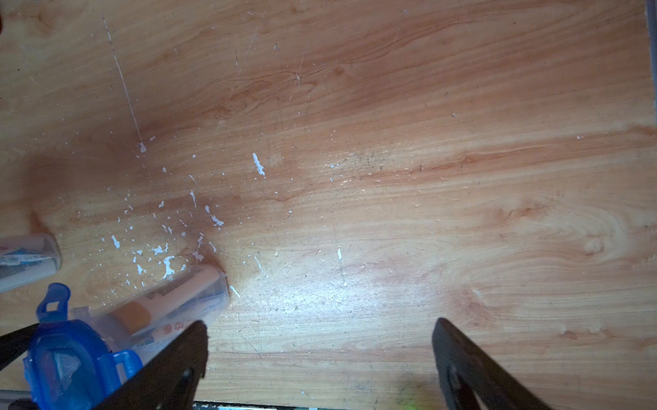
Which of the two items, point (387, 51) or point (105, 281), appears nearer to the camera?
point (387, 51)

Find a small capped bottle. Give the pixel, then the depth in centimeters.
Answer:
(176, 295), 23.4 centimeters

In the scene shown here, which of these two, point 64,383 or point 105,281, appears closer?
point 64,383

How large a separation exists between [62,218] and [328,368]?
1.485 ft

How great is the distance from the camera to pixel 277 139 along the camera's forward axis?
271 millimetres

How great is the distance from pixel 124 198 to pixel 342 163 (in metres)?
0.316

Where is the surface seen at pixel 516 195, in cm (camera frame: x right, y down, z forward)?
(18.2, -0.9, 23.1)

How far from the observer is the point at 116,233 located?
33.1 centimetres

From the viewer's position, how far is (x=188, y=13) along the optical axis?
0.903 ft

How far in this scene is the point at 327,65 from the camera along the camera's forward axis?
0.251 m

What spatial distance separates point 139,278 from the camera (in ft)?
1.087

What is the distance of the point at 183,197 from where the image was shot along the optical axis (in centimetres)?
30.3

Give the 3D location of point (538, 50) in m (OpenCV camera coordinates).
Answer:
(0.192, -0.132, 0.216)

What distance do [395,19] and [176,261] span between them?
382mm

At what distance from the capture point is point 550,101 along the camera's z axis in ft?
0.716

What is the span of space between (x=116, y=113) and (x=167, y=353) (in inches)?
14.79

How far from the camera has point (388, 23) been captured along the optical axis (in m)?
0.236

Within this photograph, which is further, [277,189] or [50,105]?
[50,105]
